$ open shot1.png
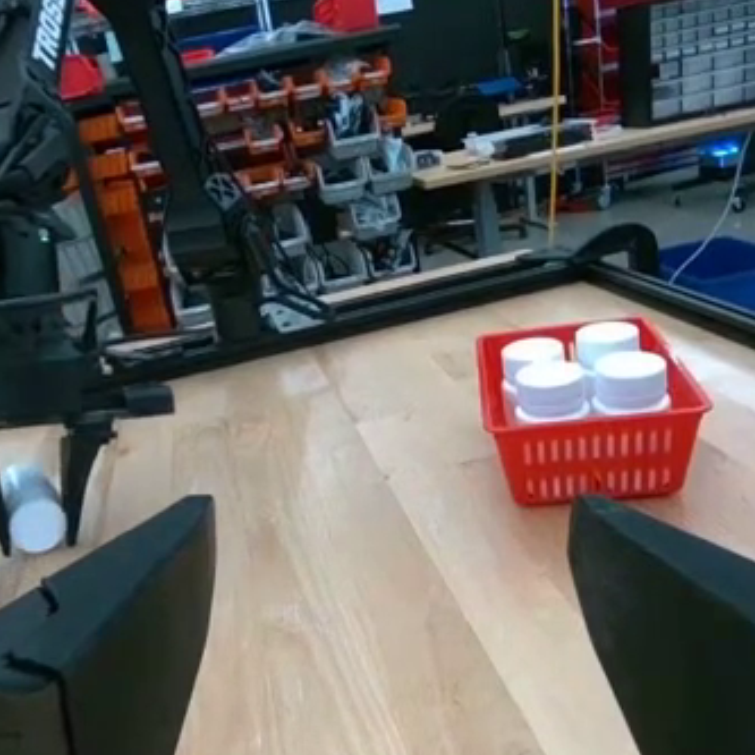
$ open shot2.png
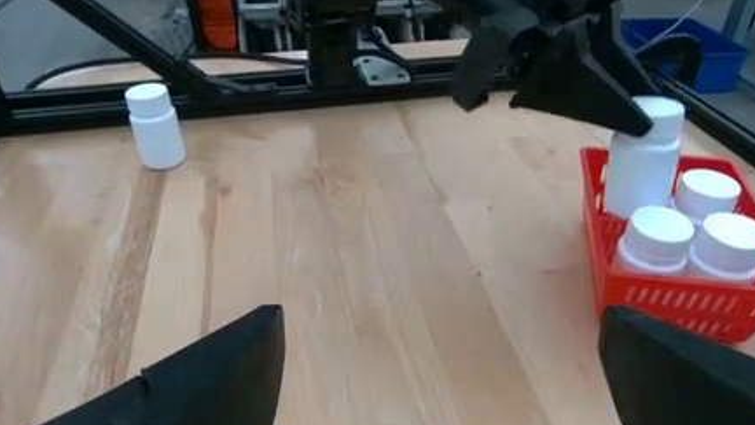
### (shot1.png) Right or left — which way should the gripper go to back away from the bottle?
right

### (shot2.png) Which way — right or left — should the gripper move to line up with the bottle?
right

